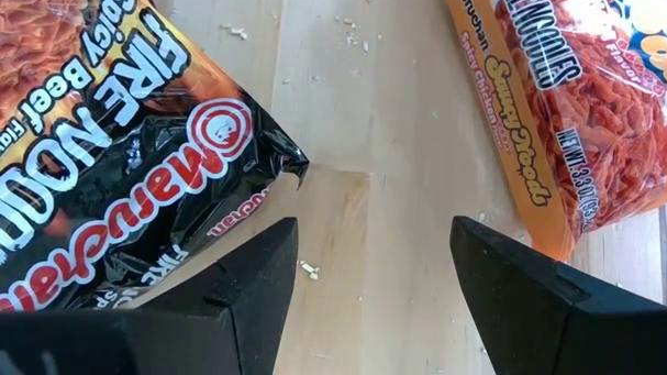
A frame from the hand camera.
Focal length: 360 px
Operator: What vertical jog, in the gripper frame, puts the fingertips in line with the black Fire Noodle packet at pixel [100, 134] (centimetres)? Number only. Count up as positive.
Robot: 2.8
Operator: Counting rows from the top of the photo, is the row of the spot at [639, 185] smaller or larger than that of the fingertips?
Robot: smaller
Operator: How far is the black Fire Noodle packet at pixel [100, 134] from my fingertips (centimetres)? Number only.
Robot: 9.6
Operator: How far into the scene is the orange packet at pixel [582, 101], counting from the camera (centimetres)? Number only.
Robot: 12.0
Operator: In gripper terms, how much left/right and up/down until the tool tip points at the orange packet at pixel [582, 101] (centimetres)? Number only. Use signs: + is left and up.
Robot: (-6.8, 3.7)
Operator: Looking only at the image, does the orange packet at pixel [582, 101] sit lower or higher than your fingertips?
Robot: higher
